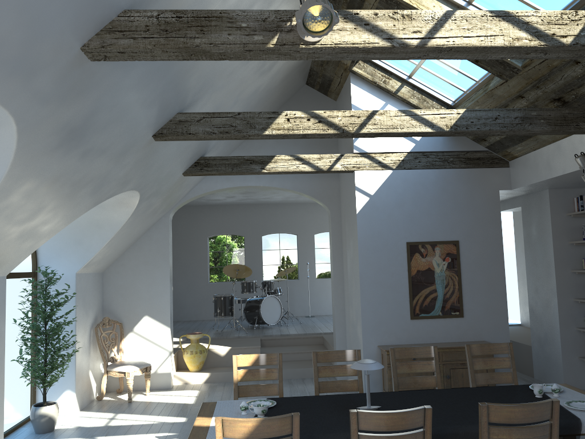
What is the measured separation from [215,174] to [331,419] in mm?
4150

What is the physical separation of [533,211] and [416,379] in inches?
158

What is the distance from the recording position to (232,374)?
811 cm

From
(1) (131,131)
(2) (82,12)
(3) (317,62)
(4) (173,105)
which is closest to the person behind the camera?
(2) (82,12)

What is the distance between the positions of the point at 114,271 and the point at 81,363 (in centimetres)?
156

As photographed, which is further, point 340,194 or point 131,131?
point 340,194

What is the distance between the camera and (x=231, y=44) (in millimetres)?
2957

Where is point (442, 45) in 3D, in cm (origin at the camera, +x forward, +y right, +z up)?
(305, 90, 105)

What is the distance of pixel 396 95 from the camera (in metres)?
7.05

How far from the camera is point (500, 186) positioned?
23.3 ft

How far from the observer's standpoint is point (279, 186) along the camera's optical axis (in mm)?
8175

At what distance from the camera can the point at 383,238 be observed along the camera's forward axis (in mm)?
6921

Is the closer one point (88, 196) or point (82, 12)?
point (82, 12)

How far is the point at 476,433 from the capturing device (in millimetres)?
3261

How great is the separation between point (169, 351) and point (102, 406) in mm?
1254

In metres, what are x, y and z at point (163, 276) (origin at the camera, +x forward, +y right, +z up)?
(7.92, -2.02, -0.89)

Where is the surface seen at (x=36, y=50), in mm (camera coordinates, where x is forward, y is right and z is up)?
(2629, -1330, 876)

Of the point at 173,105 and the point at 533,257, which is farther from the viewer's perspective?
the point at 533,257

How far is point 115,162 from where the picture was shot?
4.67 m

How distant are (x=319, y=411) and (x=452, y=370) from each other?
132 inches

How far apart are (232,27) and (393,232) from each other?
4.53 meters

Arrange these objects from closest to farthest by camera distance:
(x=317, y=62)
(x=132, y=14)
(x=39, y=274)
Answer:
(x=132, y=14)
(x=39, y=274)
(x=317, y=62)

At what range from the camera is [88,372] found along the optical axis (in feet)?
23.1
